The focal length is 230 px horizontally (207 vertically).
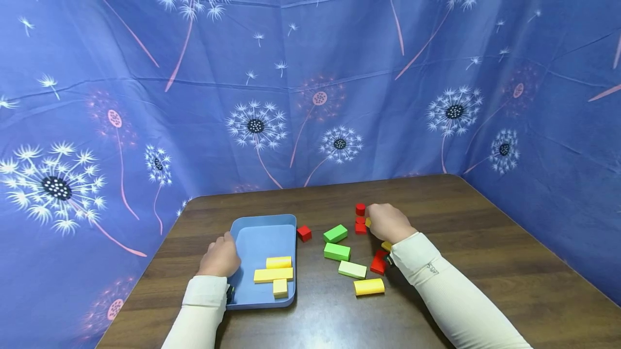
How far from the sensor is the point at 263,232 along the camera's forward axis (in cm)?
64.9

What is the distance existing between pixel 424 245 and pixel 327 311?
0.811ft

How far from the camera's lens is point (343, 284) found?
1.680 feet

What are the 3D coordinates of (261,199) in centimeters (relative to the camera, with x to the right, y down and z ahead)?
(-15.8, 10.0, 81.8)

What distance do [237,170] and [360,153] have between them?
431 mm

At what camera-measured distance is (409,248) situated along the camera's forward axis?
16.16 inches

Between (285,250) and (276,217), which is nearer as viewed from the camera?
(285,250)

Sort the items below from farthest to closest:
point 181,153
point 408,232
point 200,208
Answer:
point 200,208, point 181,153, point 408,232

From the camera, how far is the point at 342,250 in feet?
1.829

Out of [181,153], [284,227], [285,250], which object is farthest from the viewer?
[181,153]

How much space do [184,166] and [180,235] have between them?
24.8cm

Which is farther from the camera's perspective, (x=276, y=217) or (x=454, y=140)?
(x=454, y=140)

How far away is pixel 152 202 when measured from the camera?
0.623 meters

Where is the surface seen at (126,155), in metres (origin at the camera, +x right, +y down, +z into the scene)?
(-0.413, -0.050, 0.523)

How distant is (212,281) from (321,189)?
0.509 meters

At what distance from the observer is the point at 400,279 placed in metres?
0.494

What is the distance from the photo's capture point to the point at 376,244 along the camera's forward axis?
60.3 centimetres

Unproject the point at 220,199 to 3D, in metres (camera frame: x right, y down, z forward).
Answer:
(-0.318, 0.104, 0.851)

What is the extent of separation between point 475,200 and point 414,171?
0.700ft

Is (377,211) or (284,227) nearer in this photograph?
(377,211)

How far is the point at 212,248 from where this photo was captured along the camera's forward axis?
54.5 centimetres

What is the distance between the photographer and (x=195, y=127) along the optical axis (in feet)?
2.198

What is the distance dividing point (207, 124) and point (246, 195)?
32.7 centimetres
